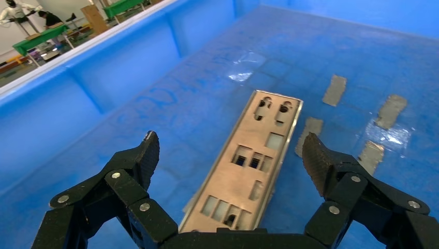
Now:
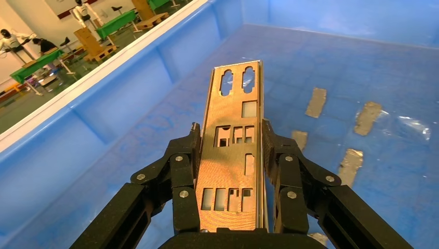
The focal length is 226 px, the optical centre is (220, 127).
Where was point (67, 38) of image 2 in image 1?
[73, 14]
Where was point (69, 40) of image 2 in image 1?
[75, 16]
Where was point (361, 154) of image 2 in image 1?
[381, 148]
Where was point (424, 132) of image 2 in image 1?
out of view
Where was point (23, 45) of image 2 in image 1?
[28, 17]
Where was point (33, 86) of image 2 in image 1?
[35, 60]
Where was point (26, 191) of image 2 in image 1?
[8, 153]
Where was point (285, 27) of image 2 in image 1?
[305, 12]
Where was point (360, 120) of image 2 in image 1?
[382, 113]
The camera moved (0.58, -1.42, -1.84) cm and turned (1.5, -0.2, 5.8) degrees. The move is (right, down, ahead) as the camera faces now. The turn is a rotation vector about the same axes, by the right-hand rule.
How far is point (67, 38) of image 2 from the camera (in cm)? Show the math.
Match in image 1: (73, 14)
Lens distortion: small
With the camera's turn undone = (73, 14) rotated by (-1.5, 0.2, -5.8) degrees = (66, 37)
Shift in x = 66 - 67 = -1 px, too small to triangulate
Depth by eye ≈ 255.5 cm
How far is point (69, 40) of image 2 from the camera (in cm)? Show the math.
Match in image 1: (75, 16)
Lens distortion: small
With the camera's turn undone = (75, 16) rotated by (-1.5, 0.2, -5.8) degrees = (68, 38)
Shift in y = 38 - 40 = -2 px, too small to triangulate
Depth by eye ≈ 256.7 cm
